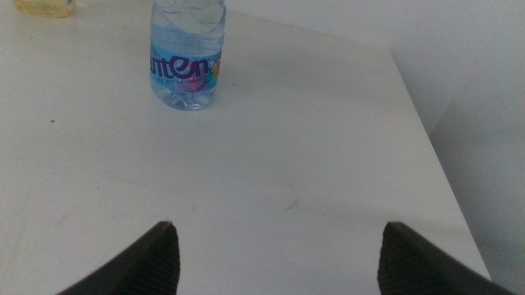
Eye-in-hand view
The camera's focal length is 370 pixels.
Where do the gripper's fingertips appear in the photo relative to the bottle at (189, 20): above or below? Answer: Below
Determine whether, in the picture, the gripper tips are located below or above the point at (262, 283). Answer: Above
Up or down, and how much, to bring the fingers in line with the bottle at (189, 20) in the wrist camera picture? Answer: Up: 62 mm
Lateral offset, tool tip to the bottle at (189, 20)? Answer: Left: 71 mm
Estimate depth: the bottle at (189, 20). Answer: About 321 mm
